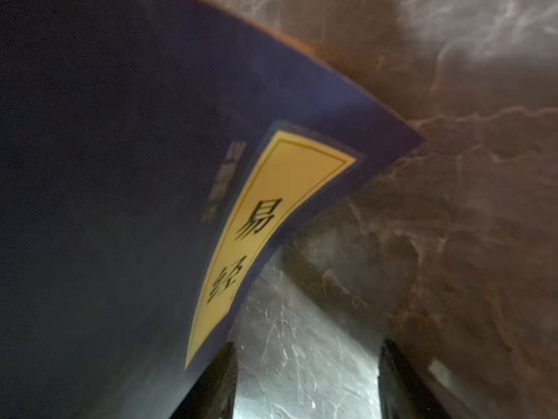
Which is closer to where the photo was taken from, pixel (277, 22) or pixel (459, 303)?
Pixel (459, 303) is nearer the lens.
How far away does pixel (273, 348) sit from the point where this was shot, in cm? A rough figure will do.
Its depth is about 14 centimetres.
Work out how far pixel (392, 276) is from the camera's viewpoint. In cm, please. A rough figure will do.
That's 9 centimetres.
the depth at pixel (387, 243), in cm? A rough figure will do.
Roughly 9 centimetres.
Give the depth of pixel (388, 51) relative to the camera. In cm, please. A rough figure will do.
About 8 centimetres.
